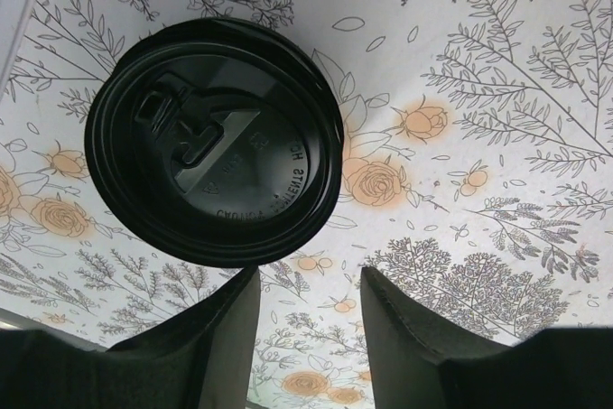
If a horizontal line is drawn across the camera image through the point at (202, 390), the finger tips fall above it.
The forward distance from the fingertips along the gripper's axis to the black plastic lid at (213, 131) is 1 inch.
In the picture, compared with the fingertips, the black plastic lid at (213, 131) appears higher.
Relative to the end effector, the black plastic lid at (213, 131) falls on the left.
